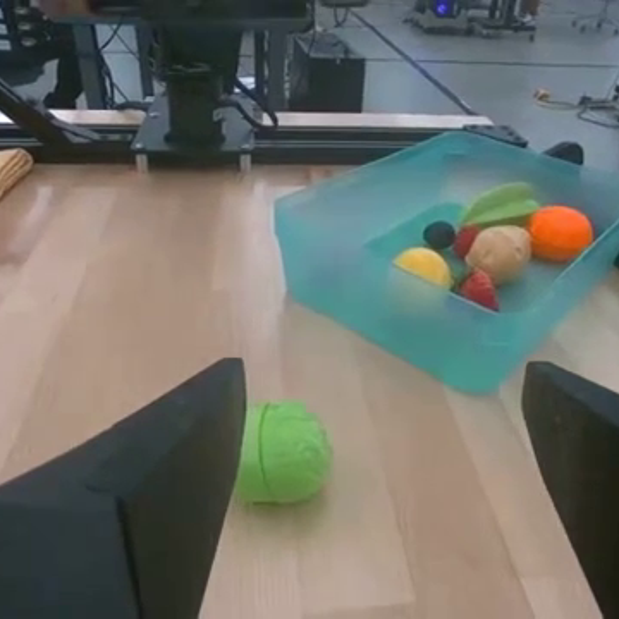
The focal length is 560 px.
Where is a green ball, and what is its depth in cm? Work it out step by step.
Pixel: (284, 451)
Endpoints: (283, 401), (283, 504)
Apparent size = 504 − 401 = 103 px
Real size ≈ 4.7 cm
Distance = focal length × real size / apparent size = 560 × 4.7 / 103 = 25.6 cm
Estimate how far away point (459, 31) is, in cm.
484.3
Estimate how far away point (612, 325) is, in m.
0.401
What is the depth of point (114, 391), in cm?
32.2
